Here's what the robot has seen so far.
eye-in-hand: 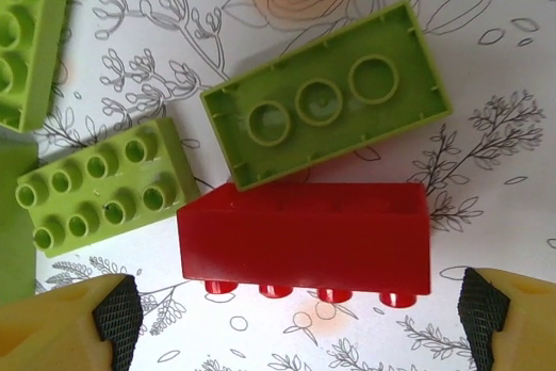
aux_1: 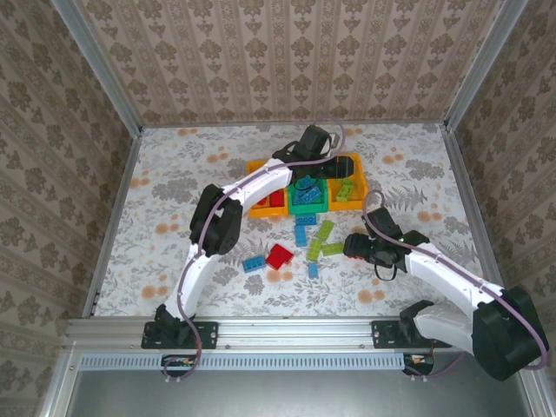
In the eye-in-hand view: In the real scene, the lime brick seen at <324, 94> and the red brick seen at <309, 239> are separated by 4.0 cm, point to point.
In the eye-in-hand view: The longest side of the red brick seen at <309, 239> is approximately 6.3 cm.
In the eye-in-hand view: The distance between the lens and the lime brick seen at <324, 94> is 11.7 cm.
